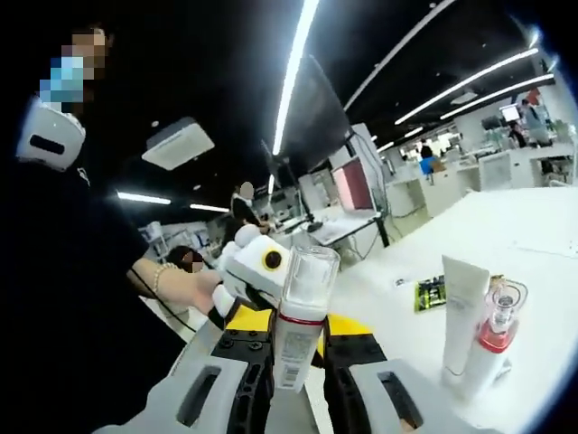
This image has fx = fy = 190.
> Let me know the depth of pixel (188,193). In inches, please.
189.8 in
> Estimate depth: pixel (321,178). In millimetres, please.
5393 mm
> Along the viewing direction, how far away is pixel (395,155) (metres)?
4.863 m
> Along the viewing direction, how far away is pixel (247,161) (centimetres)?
464.2 cm
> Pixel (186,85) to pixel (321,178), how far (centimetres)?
436.9 cm
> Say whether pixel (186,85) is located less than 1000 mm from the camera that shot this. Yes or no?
no
